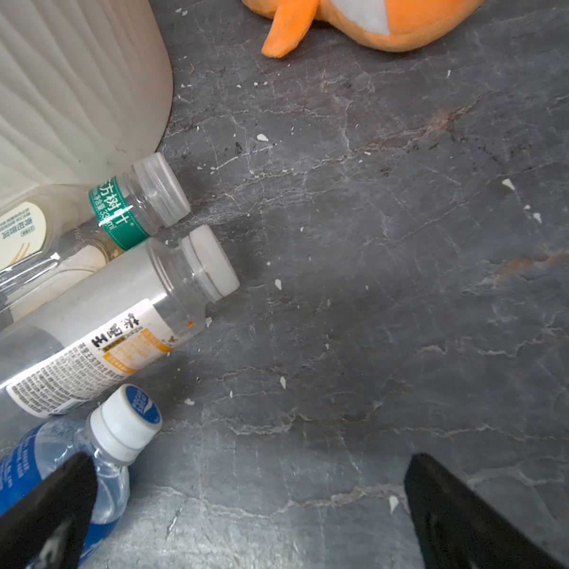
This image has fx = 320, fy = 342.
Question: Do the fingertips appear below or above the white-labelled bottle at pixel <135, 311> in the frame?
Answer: below

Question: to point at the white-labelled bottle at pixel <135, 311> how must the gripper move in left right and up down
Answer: left by 5.6 cm, up by 0.6 cm

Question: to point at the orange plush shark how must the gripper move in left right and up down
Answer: right by 8.0 cm, up by 13.0 cm

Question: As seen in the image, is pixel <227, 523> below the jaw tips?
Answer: yep

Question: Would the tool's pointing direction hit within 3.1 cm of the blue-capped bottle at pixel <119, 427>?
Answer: nope

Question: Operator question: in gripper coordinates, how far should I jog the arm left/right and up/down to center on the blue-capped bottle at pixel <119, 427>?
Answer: left by 6.3 cm, down by 4.0 cm

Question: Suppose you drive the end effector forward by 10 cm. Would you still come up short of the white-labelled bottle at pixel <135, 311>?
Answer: nope

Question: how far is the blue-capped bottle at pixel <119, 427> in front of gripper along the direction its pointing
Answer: ~4.8 cm

